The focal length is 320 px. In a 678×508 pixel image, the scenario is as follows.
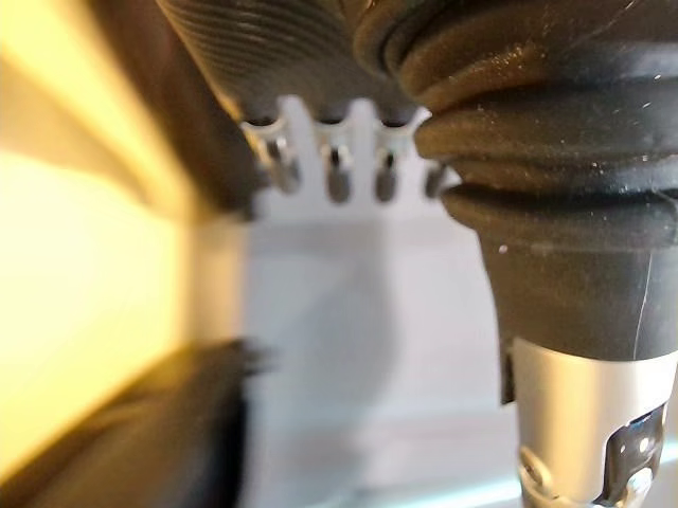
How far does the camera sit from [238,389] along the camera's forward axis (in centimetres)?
18.4

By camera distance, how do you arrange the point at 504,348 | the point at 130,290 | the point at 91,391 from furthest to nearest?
the point at 130,290, the point at 91,391, the point at 504,348

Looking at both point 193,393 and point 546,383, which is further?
point 193,393

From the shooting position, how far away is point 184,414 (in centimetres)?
11.4

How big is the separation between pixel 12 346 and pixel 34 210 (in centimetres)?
3.7

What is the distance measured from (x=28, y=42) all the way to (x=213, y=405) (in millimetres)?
129

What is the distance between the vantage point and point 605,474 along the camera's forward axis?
0.226ft

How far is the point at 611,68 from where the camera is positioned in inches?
1.71

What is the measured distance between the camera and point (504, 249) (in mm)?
63

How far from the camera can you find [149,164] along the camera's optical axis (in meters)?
0.153

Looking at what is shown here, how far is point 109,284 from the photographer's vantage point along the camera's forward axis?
0.410 feet

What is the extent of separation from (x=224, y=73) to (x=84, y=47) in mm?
57

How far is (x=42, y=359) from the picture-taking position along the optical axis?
9.2 cm

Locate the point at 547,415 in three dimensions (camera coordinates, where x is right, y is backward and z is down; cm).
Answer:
(4.2, -6.9, 3.2)

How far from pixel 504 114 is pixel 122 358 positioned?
153 millimetres

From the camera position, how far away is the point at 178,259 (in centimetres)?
18.8

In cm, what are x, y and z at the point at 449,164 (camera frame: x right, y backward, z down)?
(2.2, -7.1, -2.2)

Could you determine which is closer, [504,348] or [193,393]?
[504,348]

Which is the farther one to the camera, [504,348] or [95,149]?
[95,149]

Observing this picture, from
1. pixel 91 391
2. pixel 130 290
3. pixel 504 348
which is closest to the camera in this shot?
pixel 504 348

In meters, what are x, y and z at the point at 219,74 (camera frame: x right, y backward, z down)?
(-0.036, -0.088, -0.052)

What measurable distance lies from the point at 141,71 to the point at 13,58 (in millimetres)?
68

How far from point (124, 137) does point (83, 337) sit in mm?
79
